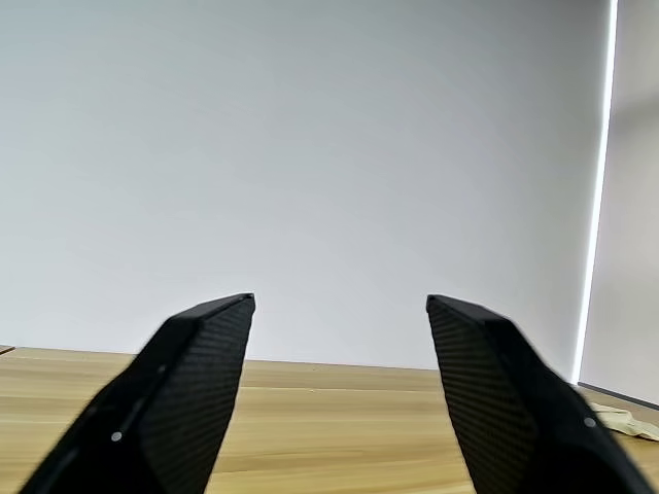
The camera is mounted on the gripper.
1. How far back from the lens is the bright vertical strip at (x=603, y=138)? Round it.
approx. 39 inches
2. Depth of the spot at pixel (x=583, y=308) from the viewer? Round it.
approx. 40 inches
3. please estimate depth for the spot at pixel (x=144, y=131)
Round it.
approx. 26 inches
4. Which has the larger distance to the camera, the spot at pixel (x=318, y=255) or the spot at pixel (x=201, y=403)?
the spot at pixel (x=318, y=255)
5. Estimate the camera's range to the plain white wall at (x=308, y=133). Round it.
approx. 30 inches
